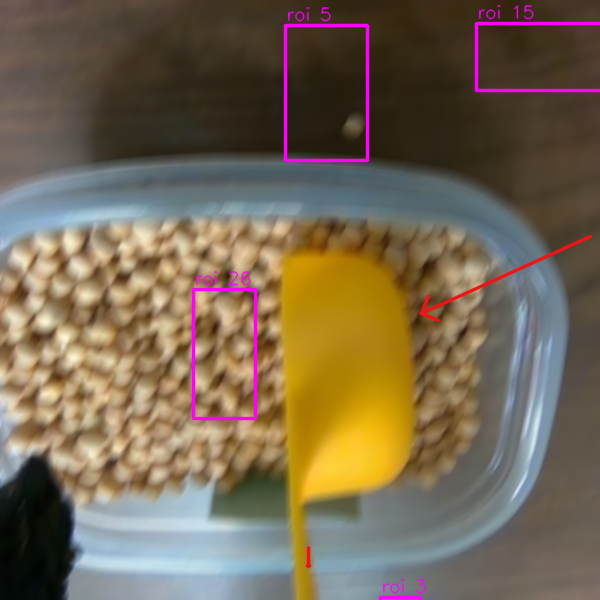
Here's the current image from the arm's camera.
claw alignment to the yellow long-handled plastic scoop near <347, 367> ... Right 0.7 centimetres, then up 0.0 centimetres
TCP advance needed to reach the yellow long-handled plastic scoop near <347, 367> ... 4.2 centimetres
